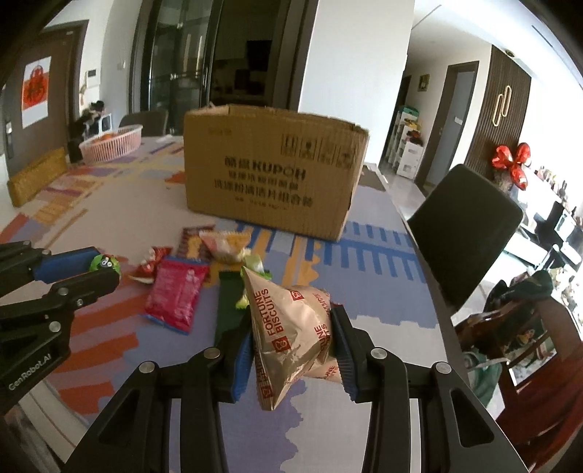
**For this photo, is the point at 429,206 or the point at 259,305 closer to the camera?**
The point at 259,305.

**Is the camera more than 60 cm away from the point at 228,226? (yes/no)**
No.

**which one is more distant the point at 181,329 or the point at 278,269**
The point at 278,269.

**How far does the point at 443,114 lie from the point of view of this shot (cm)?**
Approximately 233.8 cm.

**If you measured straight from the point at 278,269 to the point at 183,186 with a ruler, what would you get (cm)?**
Approximately 27.4 cm.

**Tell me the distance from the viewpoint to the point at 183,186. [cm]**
Approximately 38.2 cm.

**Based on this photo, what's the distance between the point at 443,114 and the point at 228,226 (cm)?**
Approximately 367.7 cm.

